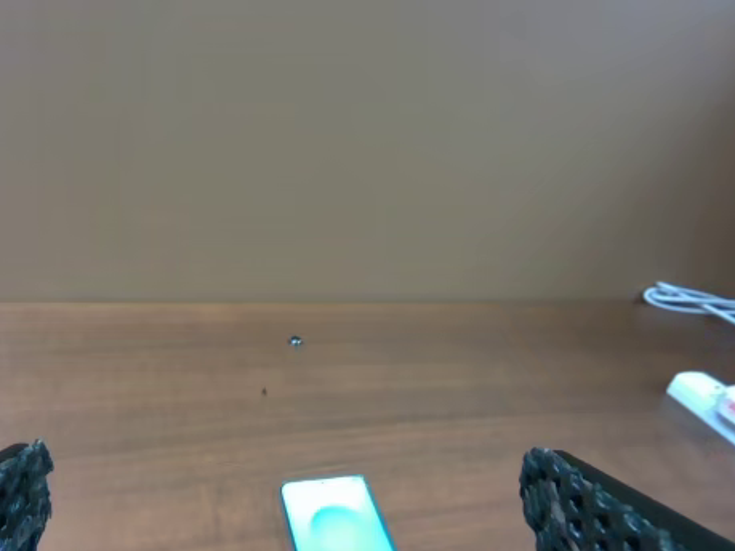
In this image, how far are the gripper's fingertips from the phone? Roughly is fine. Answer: 307 mm
